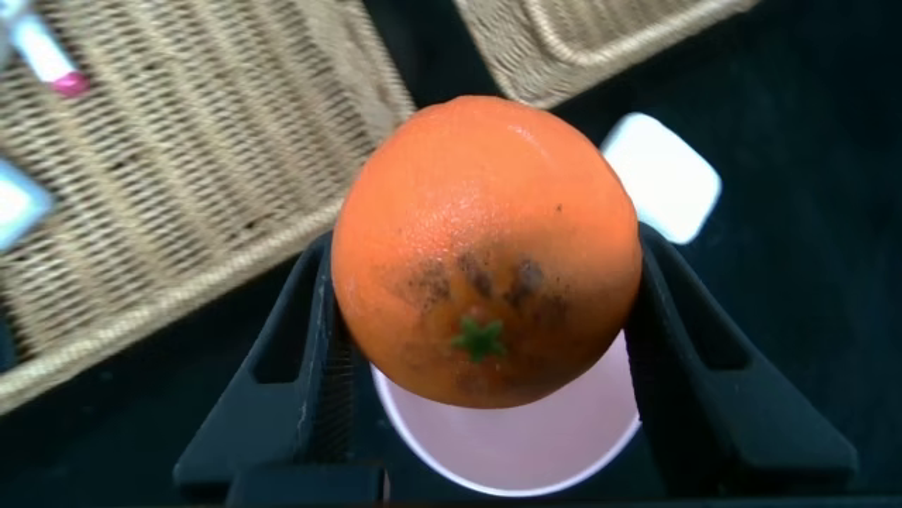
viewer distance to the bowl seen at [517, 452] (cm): 22.2
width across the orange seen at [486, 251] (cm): 6.1
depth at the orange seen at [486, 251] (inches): 3.1
